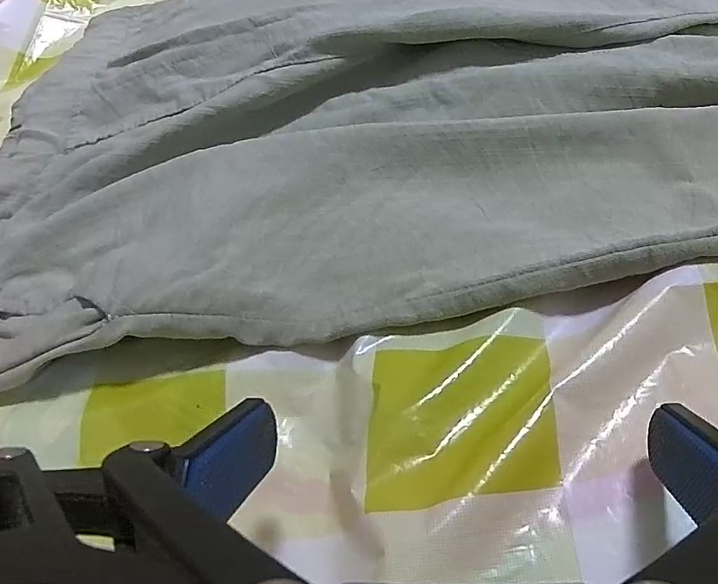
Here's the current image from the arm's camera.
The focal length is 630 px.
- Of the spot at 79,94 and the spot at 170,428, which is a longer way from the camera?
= spot at 79,94
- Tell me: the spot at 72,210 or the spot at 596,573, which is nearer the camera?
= spot at 596,573
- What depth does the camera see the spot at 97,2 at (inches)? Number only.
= 20.1
